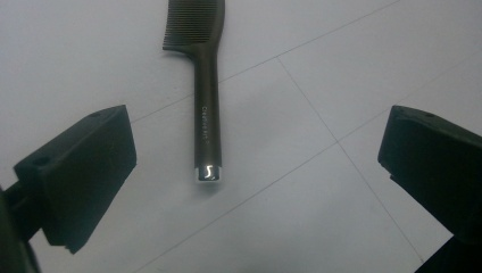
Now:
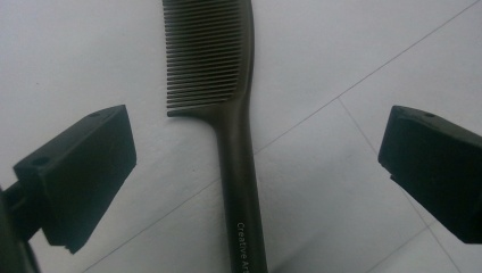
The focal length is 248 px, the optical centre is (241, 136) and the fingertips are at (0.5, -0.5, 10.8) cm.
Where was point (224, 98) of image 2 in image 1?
[202, 40]
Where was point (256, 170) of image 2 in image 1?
[219, 92]
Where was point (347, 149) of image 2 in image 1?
[280, 86]
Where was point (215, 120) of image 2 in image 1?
[194, 55]
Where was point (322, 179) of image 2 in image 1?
[263, 103]
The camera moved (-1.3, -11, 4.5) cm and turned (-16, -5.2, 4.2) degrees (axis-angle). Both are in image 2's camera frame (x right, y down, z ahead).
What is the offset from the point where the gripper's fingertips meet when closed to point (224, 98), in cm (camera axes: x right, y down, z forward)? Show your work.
Match in image 1: (202, 40)
Lens distortion: small
With the camera's turn undone = (202, 40) rotated by (16, 5.2, -4.2) degrees = (210, -47)
Shift in y = -47 - 98 = -145 px
Pixels from centre = -47 - 136 = -183 px
Depth = (focal length * move down - pixels from centre * move ahead) / shift = (248 * (-11) - (-183) * 4.5) / (-145) = (-2728 - (-823.5)) / (-145) = -1904.5 / (-145) = 13.1 cm
Right of the camera = (x - centre x) * depth / focal length = (224 - 241) * 13.1 / 248 = -0.9 cm
Down from the camera = (y - centre y) * depth / focal length = (98 - 136) * 13.1 / 248 = -2.0 cm
From the fingertips = (right, down, depth) - fingertips = (-0.9, -2.0, 13.1) - (0.5, -0.5, 10.8) = (-1.4, -1.5, 2.3) cm
Is that point where the fingertips would close? no
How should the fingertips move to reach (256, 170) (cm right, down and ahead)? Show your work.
Match in image 1: (219, 92)
Lens distortion: small
With the camera's turn undone = (219, 92) rotated by (16, 5.2, -4.2) degrees = (235, 16)
Shift in y = 16 - 170 = -154 px
Pixels from centre = 16 - 136 = -120 px
Depth = (focal length * move down - pixels from centre * move ahead) / shift = (248 * (-11) - (-120) * 4.5) / (-154) = (-2728 - (-540)) / (-154) = -2188 / (-154) = 14.2 cm
Right of the camera = (x - centre x) * depth / focal length = (256 - 241) * 14.2 / 248 = 0.9 cm
Down from the camera = (y - centre y) * depth / focal length = (170 - 136) * 14.2 / 248 = 1.9 cm
From the fingertips = (right, down, depth) - fingertips = (0.9, 1.9, 14.2) - (0.5, -0.5, 10.8) = (0.4, 2.4, 3.4) cm
Is that point where the fingertips would close? no
